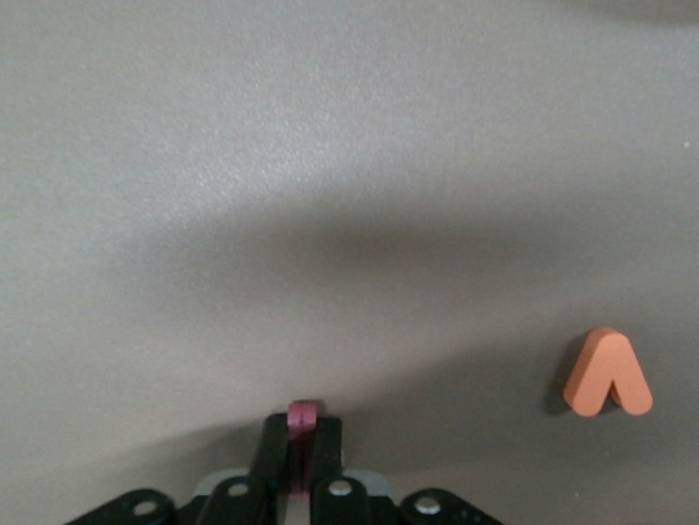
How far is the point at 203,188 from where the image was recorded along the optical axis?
15.1cm

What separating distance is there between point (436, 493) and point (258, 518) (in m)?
0.04

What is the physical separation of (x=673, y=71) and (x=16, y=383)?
21.4cm

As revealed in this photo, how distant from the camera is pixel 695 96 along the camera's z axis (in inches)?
5.90

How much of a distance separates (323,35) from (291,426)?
11.2 centimetres

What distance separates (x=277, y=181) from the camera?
0.15 metres

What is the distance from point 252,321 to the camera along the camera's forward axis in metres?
0.15

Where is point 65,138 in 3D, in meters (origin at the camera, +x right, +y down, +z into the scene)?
(-0.083, -0.036, 0.148)

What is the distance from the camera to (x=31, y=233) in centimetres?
15.1

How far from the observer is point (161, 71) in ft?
0.48

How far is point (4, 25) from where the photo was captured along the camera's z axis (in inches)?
5.70

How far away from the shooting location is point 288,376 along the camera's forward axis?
6.19 inches

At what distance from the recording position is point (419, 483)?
0.16 m

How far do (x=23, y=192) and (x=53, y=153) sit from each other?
1.5 cm

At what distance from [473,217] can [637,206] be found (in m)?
0.05

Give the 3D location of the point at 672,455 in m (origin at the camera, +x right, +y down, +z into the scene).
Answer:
(0.098, 0.058, 0.162)

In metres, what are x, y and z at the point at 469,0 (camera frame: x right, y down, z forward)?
(0.034, -0.074, 0.146)

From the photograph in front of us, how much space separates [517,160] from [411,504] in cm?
9.6
